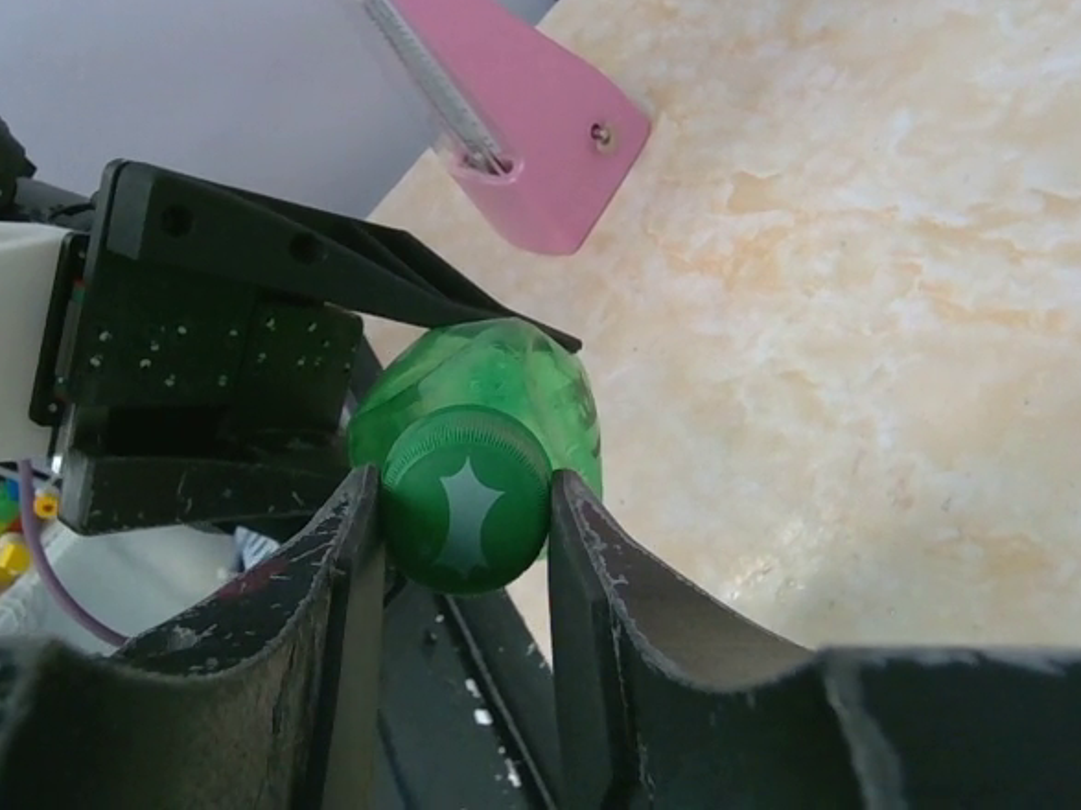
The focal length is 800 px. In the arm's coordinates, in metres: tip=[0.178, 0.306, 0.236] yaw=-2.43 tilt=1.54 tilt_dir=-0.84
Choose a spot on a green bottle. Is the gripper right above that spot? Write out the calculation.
Green bottle: pixel (474, 418)
Spot straight below the gripper: (850, 731)
Error right in the picture ≈ 0.009 m, after correcting for the viewing angle (in raw pixels, the point is left of the landing spot)
Error up in the picture ≈ 0.004 m
Picture right, in the arm's axes = (cos(yaw), sin(yaw)) = (cos(-2.43), sin(-2.43)) = (-0.757, -0.653)
Picture up, in the arm's axes = (-sin(yaw), cos(yaw)) = (0.653, -0.757)
Move = error right × picture right + error up × picture up = 0.009 × (-0.757, -0.653) + 0.004 × (0.653, -0.757) = (-0.004, -0.009) m
Goal = tip + move = (0.178, 0.306) + (-0.004, -0.009) = (0.174, 0.297) m
Length of the move = √((-0.004)² + (-0.009)²) = 0.010 m
Lined up (within 0.02 m)? 0.010 < 0.02, so yes
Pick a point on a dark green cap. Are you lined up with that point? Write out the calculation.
Dark green cap: pixel (468, 470)
Spot straight below the gripper: (850, 731)
Error right in the picture ≈ 0.008 m, after correcting for the viewing angle (in raw pixels, the point is left of the landing spot)
Error up in the picture ≈ -0.006 m, after correcting for the viewing angle (in raw pixels, the point is above the landing spot)
Picture right, in the arm's axes = (cos(yaw), sin(yaw)) = (cos(-2.43), sin(-2.43)) = (-0.757, -0.653)
Picture up, in the arm's axes = (-sin(yaw), cos(yaw)) = (0.653, -0.757)
Move = error right × picture right + error up × picture up = 0.008 × (-0.757, -0.653) + (-0.006) × (0.653, -0.757) = (-0.010, -0.001) m
Goal = tip + move = (0.178, 0.306) + (-0.010, -0.001) = (0.168, 0.305) m
Length of the move = √((-0.010)² + (-0.001)²) = 0.010 m
Lined up (within 0.02 m)? 0.010 < 0.02, so yes
